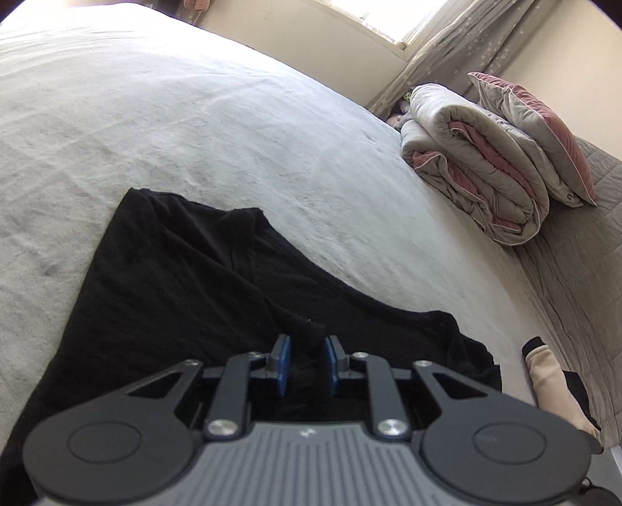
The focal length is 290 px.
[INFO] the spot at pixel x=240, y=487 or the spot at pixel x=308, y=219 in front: The spot at pixel x=240, y=487
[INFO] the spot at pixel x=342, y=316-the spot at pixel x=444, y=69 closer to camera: The spot at pixel x=342, y=316
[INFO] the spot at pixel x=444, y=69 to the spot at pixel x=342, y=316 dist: 86.9 inches
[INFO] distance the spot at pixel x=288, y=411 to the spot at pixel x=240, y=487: 3.7 inches
